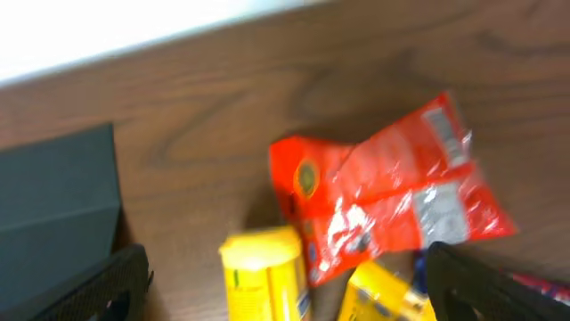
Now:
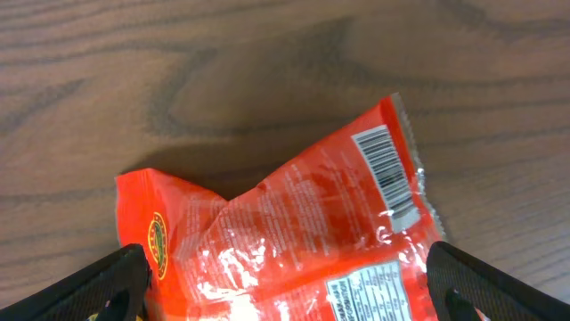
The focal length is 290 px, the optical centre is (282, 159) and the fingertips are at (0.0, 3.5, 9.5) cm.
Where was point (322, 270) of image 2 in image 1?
[410, 186]
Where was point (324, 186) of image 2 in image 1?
[408, 140]
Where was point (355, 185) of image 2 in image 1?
[427, 140]
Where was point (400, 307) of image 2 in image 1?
[456, 211]
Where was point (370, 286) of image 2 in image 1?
[439, 200]
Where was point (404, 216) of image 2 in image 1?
[457, 159]
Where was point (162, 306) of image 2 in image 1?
[311, 211]
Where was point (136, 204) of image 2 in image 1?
[285, 158]
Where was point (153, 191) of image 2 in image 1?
[298, 148]
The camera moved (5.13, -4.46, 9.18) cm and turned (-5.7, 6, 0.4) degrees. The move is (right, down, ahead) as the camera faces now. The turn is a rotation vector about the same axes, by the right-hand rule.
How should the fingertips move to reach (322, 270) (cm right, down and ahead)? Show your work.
Match in image 1: (410, 186)
Lens distortion: small
Corrected for the turn = (410, 186) rotated by (5.7, -6, -0.4) degrees = (375, 156)
Disparity in y = 156 - 270 = -114 px
Pixels from centre = 156 - 159 = -3 px
Depth = (focal length * move down - pixels from centre * move ahead) / disparity = (290 * (-4.46) - (-3) * 9.18) / (-114) = (-1293.4 - (-27.54)) / (-114) = -1265.86 / (-114) = 11.1 cm
Right of the camera = (x - centre x) * depth / focal length = (322 - 282) * 11.1 / 290 = 1.5 cm
Down from the camera = (y - centre y) * depth / focal length = (270 - 159) * 11.1 / 290 = 4.2 cm
From the fingertips = (right, down, depth) - fingertips = (1.5, 4.2, 11.1) - (0.0, 3.5, 9.5) = (1.5, 0.7, 1.6) cm
Between the fingers? maybe
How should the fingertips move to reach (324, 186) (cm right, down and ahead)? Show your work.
Match in image 1: (408, 140)
Lens distortion: small
Corrected for the turn = (408, 140) rotated by (5.7, -6, -0.4) degrees = (374, 111)
Disparity in y = 111 - 186 = -75 px
Pixels from centre = 111 - 159 = -48 px
Depth = (focal length * move down - pixels from centre * move ahead) / disparity = (290 * (-4.46) - (-48) * 9.18) / (-75) = (-1293.4 - (-440.64)) / (-75) = -852.76 / (-75) = 11.4 cm
Right of the camera = (x - centre x) * depth / focal length = (324 - 282) * 11.4 / 290 = 1.7 cm
Down from the camera = (y - centre y) * depth / focal length = (186 - 159) * 11.4 / 290 = 1.1 cm
From the fingertips = (right, down, depth) - fingertips = (1.7, 1.1, 11.4) - (0.0, 3.5, 9.5) = (1.7, -2.4, 1.9) cm
Between the fingers? no
